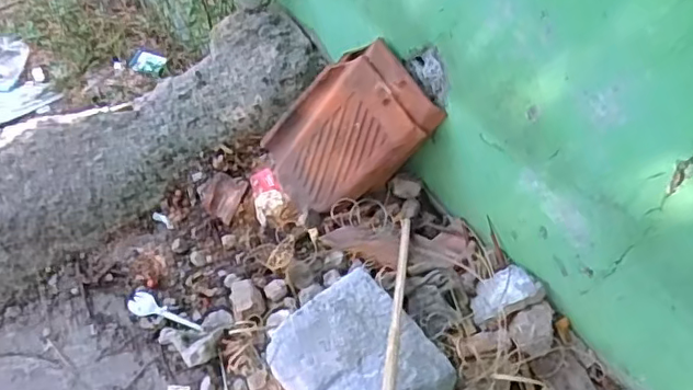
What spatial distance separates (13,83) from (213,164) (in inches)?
51.33

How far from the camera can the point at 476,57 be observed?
901mm

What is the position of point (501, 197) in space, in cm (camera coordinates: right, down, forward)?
(24.7, 0.4, 98.9)

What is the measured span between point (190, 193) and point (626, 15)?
801mm

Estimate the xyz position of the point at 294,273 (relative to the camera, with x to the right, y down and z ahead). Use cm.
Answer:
(-8.7, 13.1, 103.8)

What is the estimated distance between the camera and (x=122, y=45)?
202.7 cm

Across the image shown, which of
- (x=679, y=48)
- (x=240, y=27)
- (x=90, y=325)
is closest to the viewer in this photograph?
(x=679, y=48)

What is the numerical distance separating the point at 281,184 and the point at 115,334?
1.305 ft

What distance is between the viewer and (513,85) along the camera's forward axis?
863mm

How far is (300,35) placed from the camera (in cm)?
130.2

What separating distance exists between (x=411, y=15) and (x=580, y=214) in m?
0.401

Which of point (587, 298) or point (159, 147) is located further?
point (159, 147)

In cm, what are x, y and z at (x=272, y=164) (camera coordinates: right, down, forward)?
(-14.5, -5.9, 121.8)

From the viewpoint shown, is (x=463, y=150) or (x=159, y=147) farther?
(x=159, y=147)

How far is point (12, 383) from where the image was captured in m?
0.956

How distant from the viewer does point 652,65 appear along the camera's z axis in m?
0.669

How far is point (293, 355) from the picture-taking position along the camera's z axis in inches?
35.22

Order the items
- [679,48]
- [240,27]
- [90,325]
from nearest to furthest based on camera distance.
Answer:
[679,48] → [90,325] → [240,27]

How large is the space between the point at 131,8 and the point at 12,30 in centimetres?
44.3

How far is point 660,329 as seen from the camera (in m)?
0.832

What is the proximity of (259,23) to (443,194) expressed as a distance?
53.2 centimetres

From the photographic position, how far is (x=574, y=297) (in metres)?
0.955

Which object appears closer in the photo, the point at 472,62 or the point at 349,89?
the point at 472,62
